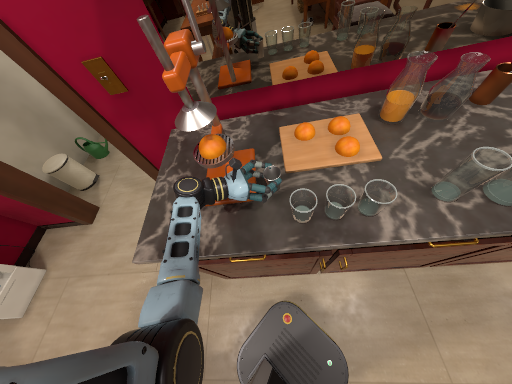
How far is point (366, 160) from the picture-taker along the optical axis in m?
0.57

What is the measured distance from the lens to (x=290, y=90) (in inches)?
29.23

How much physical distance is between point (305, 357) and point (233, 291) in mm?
582

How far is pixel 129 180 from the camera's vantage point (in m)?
2.04

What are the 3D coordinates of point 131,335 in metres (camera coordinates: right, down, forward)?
(-0.148, 0.171, 0.216)

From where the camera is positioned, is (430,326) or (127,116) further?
(430,326)

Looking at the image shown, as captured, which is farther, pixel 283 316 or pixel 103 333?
pixel 103 333

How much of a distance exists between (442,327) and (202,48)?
1.66 meters

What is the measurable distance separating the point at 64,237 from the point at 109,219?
471 millimetres

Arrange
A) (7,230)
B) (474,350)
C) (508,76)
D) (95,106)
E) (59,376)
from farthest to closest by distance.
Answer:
1. (7,230)
2. (474,350)
3. (95,106)
4. (508,76)
5. (59,376)

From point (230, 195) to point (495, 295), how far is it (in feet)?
5.36

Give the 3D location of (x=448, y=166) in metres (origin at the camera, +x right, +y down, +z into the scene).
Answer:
(0.555, -0.073, 0.523)

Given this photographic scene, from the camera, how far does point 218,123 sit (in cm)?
54.2

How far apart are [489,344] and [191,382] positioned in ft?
5.20

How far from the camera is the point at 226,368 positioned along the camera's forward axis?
3.541 feet

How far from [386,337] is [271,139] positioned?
1264mm

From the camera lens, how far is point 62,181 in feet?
6.86

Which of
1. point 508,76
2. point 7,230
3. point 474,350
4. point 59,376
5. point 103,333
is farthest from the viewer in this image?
point 7,230

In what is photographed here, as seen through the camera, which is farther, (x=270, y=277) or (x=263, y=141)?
(x=270, y=277)

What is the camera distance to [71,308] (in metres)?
1.43

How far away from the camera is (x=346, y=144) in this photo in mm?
568

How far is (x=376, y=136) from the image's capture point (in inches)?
24.51

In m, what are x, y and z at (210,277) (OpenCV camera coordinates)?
(-0.340, 0.639, 1.356)
